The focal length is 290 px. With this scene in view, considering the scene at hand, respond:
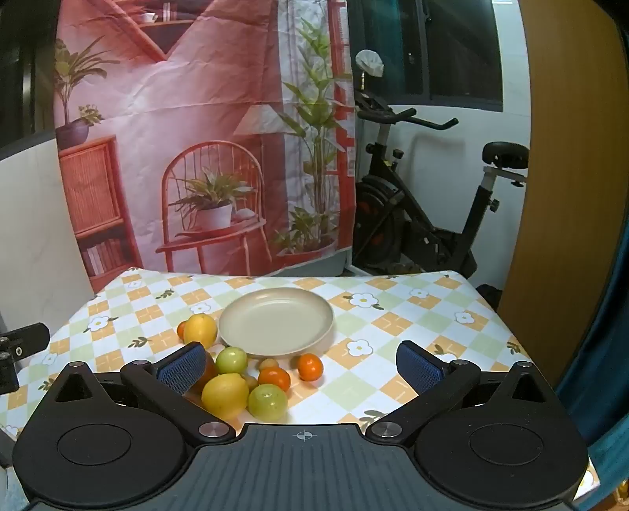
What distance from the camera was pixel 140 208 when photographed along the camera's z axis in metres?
0.88

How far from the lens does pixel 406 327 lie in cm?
48.1

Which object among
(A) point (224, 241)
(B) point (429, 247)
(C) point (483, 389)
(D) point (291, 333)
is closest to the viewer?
(C) point (483, 389)

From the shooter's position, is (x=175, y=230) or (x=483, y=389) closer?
(x=483, y=389)

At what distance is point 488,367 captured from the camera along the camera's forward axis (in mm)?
366

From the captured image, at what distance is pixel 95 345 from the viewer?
1.480 ft

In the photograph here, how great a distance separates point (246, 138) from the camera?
101.6 cm

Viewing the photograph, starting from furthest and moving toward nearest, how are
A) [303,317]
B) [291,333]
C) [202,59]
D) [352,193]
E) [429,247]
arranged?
[352,193] > [429,247] > [202,59] > [303,317] > [291,333]

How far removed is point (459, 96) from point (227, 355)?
5.404ft

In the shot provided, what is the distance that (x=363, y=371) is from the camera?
1.311 ft

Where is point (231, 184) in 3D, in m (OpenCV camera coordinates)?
(-0.263, -0.341, 1.055)

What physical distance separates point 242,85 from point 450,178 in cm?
108.7

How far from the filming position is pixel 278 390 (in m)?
0.33

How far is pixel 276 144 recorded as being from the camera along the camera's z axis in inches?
43.09

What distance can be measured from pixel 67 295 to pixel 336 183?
1.38m

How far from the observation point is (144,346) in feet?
1.50

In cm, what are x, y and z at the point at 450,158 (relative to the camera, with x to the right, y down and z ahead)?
(76.4, -59.4, 127.8)

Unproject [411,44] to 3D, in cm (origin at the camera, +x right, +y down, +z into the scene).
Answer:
(68.3, -142.4, 129.7)

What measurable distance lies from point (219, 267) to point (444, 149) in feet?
4.09

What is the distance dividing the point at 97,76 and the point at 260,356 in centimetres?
97.9

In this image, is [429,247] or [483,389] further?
[429,247]

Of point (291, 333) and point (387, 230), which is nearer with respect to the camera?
point (291, 333)

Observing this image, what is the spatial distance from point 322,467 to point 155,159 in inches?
40.67
